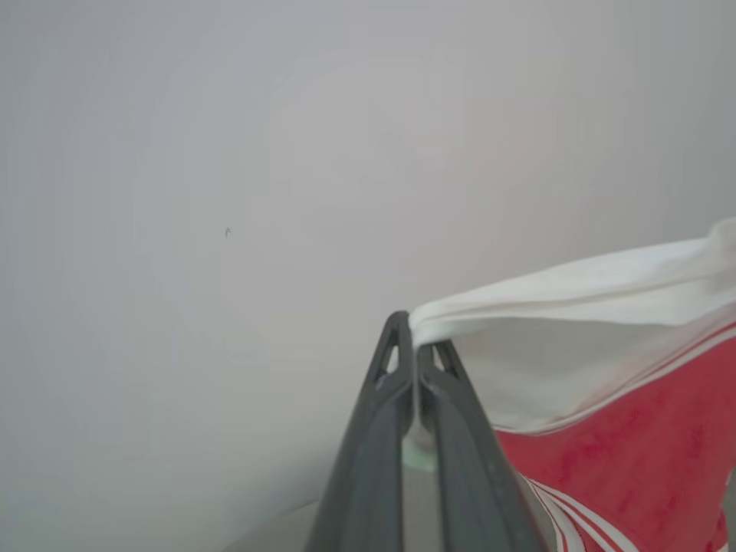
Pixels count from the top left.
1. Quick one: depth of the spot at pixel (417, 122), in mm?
That's 353 millimeters.
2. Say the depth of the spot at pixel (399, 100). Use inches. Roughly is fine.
Roughly 14 inches from the viewpoint.
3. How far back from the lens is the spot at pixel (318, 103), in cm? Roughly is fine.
I'd estimate 34 centimeters.
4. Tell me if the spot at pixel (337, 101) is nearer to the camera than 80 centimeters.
yes
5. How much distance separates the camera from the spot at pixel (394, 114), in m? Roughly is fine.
The camera is 0.35 meters from the spot at pixel (394, 114).
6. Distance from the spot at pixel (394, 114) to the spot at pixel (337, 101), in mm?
Somewhere around 53 millimeters.
